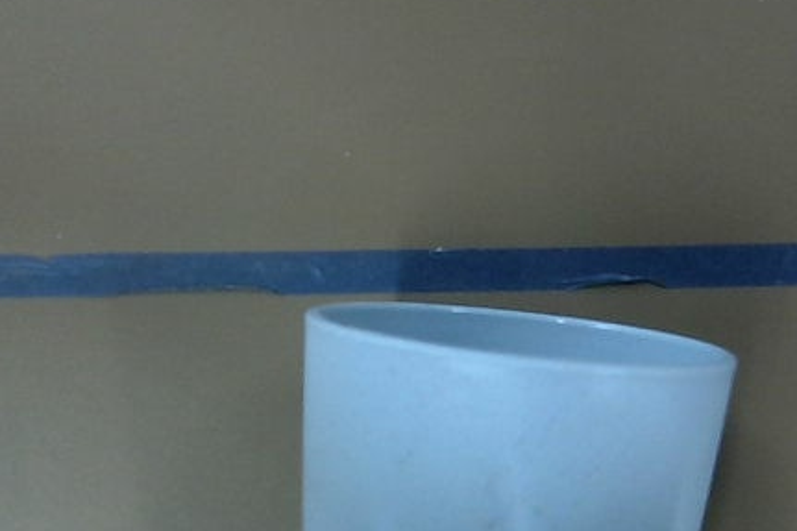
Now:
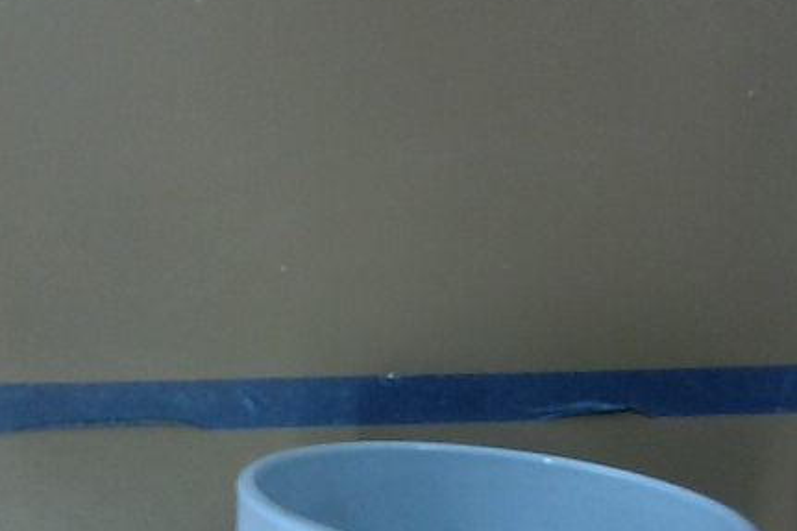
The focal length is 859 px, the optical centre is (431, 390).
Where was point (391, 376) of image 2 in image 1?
[438, 249]
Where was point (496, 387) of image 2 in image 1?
[530, 260]
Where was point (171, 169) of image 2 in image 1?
[249, 67]
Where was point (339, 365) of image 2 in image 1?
[394, 240]
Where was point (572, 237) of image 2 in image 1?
[598, 128]
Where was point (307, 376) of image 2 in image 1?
[367, 249]
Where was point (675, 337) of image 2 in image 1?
[688, 218]
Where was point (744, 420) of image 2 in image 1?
[747, 292]
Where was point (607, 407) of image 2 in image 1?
[627, 279]
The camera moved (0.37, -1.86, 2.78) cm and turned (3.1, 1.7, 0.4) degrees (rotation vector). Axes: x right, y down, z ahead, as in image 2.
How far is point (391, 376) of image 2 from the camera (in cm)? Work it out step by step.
Same point in image 1: (438, 249)
Lens distortion: small
Corrected for the turn = (438, 249) rotated by (-3.1, -1.7, -0.4) degrees = (412, 296)
Parallax in y = 296 - 376 = -80 px
Pixels from centre = 296 - 390 = -94 px
Depth = (focal length * move down - pixels from centre * move ahead) / parallax = (859 * (-1.86) - (-94) * 2.78) / (-80) = (-1597.74 - (-261.32)) / (-80) = -1336.42 / (-80) = 16.7 cm
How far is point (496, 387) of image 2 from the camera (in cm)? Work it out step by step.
Same point in image 1: (530, 260)
Lens distortion: small
Corrected for the turn = (530, 260) rotated by (-3.1, -1.7, -0.4) degrees = (503, 307)
Parallax in y = 307 - 387 = -80 px
Pixels from centre = 307 - 390 = -83 px
Depth = (focal length * move down - pixels from centre * move ahead) / parallax = (859 * (-1.86) - (-83) * 2.78) / (-80) = (-1597.74 - (-230.74)) / (-80) = -1367 / (-80) = 17.1 cm
